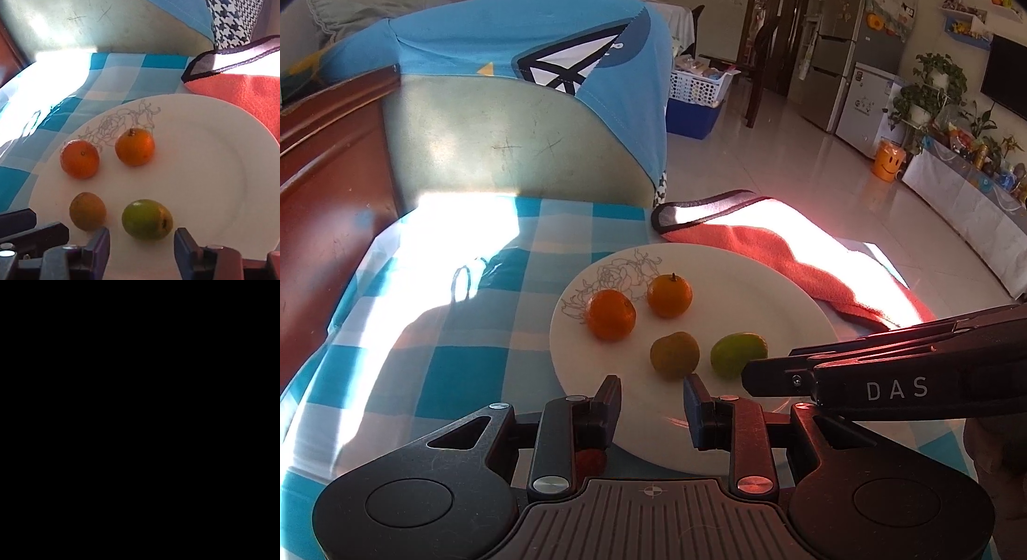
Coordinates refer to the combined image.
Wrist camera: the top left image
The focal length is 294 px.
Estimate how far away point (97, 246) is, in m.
0.11
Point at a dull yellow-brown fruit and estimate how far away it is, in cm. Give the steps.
Location: (87, 210)
Endpoints: (71, 220), (104, 203)
Size in the image = sqrt((104 - 71)^2 + (220 - 203)^2) = 37 px
Physical size ≈ 2.7 cm
Distance from the camera = focal length * physical size / size in the image = 294 * 2.7 / 37 = 21.5 cm
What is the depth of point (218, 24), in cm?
37.8
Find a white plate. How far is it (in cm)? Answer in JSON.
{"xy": [222, 145], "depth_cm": 22.4}
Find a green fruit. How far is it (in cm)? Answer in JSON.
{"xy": [147, 218], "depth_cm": 15.9}
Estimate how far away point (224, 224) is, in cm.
18.3
